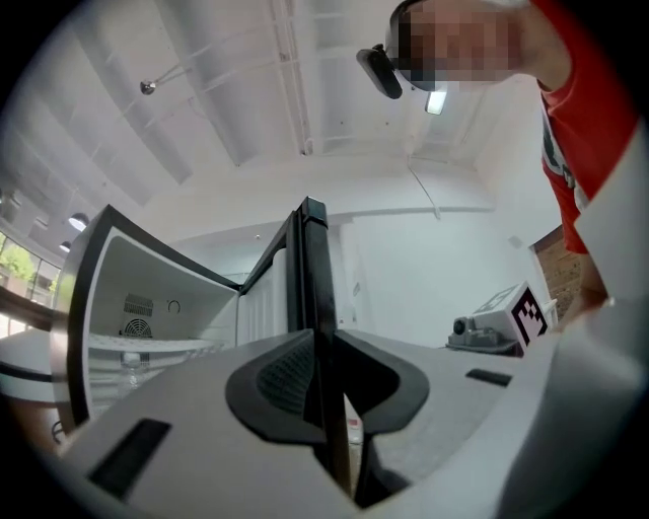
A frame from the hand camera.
Does the point at (x=316, y=116) appear closer to the camera than the point at (x=447, y=297) in this picture?
Options: Yes | No
Answer: No
Compared with the point at (x=417, y=316), is the point at (x=357, y=229) farther from the camera?
Options: Yes | No
Answer: Yes
What's farther from the viewpoint: the point at (x=365, y=251) or the point at (x=342, y=167)?
Options: the point at (x=365, y=251) | the point at (x=342, y=167)
Answer: the point at (x=342, y=167)
The point at (x=372, y=301) is how far from the camera?
Options: 0.64 m | 1.35 m
Answer: 1.35 m
Tell me how far it is between the point at (x=357, y=229) and the point at (x=372, y=301).
Options: 0.78 m | 7.29 m | 3.47 m | 1.65 m
Answer: 0.78 m
